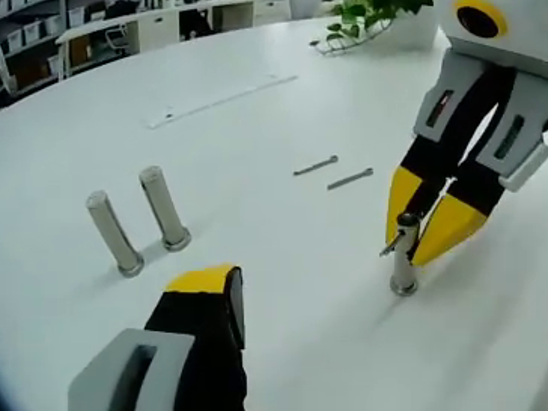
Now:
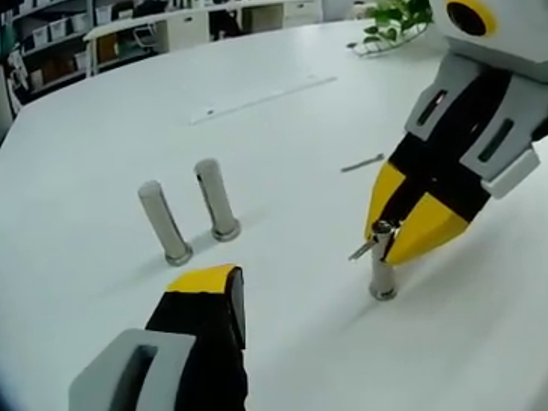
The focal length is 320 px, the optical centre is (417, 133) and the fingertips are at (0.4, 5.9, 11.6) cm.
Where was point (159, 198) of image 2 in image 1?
[106, 208]
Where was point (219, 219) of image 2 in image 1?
[167, 228]
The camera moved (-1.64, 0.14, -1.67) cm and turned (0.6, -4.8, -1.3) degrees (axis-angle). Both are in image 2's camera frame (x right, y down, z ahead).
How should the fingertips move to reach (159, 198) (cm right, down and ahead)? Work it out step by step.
In image 1: (106, 208)
Lens distortion: too large to triangulate
Depth by eye ≈ 16.1 cm
Right of the camera ≈ -17.5 cm
Down from the camera ≈ 4.4 cm
Offset = (right, down, depth) − fingertips = (-17.5, 4.4, 16.1) − (0.4, 5.9, 11.6) = (-17.9, -1.5, 4.5) cm
Between the fingers? no
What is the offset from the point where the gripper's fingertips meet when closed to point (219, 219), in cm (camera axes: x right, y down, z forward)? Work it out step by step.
In image 1: (167, 228)
Lens distortion: too large to triangulate
Depth by eye ≈ 20.5 cm
Right of the camera ≈ -15.2 cm
Down from the camera ≈ 6.6 cm
Offset = (right, down, depth) − fingertips = (-15.2, 6.6, 20.5) − (0.4, 5.9, 11.6) = (-15.6, 0.7, 8.9) cm
Between the fingers? no
